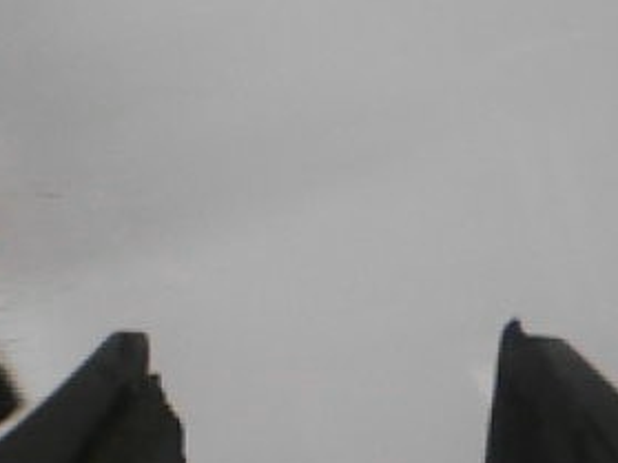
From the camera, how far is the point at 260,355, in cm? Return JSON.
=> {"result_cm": 28.5}
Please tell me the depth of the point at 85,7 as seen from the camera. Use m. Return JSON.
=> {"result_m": 0.237}
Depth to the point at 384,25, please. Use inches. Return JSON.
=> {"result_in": 9.9}
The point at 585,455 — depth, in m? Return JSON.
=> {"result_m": 0.096}
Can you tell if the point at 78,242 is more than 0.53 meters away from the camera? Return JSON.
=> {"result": false}
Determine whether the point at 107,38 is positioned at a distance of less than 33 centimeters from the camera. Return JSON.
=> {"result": true}
